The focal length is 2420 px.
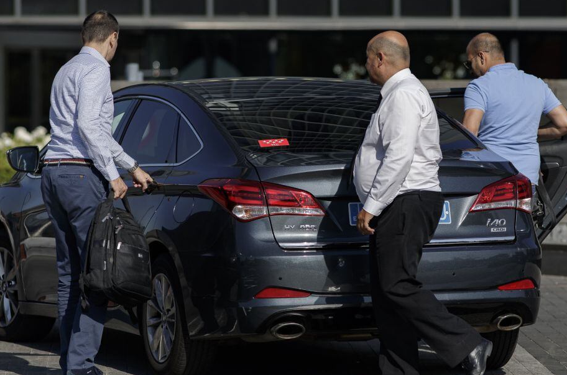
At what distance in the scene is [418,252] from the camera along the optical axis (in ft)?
36.9

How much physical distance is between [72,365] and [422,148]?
2140 mm

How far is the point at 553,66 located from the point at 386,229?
34.9 meters

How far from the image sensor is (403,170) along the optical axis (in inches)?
435

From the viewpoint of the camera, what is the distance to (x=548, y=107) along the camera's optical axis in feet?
48.7

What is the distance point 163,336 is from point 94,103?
1.45m

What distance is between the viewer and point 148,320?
12821mm

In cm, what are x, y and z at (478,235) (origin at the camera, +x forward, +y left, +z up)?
(1174, -94, -23)

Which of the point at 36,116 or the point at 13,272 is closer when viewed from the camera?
the point at 13,272

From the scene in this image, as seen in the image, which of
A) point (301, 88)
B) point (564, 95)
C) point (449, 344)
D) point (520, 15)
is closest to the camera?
point (449, 344)

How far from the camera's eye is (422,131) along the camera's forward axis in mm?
11334

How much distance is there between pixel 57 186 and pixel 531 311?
2438 mm

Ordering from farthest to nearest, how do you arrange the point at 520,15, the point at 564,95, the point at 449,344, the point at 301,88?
the point at 520,15 → the point at 564,95 → the point at 301,88 → the point at 449,344

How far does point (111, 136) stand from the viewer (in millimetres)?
12099

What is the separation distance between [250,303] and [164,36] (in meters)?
33.9

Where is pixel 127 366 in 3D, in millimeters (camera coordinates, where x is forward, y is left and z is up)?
(13726, 885, -1016)

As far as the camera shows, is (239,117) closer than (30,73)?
Yes

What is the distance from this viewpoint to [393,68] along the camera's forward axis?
11571 mm

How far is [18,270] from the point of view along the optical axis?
14.9 metres

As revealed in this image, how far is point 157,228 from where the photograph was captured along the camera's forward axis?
40.7 feet

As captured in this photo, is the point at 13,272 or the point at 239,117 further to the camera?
the point at 13,272

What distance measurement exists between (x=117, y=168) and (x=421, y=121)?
102 inches

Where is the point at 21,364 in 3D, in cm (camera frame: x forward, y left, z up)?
(1385, 150, -101)
